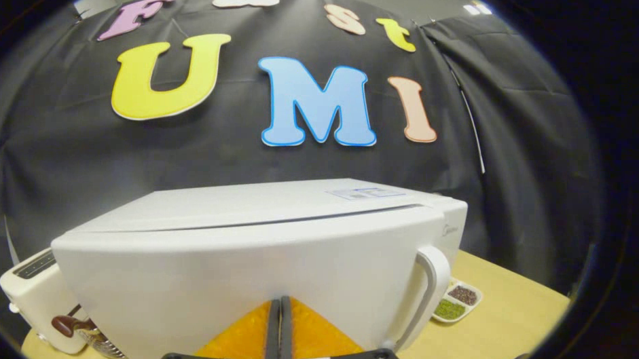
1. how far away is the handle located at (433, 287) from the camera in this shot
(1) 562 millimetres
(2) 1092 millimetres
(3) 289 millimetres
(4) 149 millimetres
4
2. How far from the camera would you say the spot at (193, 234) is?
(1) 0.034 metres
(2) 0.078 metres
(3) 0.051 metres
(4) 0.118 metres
4
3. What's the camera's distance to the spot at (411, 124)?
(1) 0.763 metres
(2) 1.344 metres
1
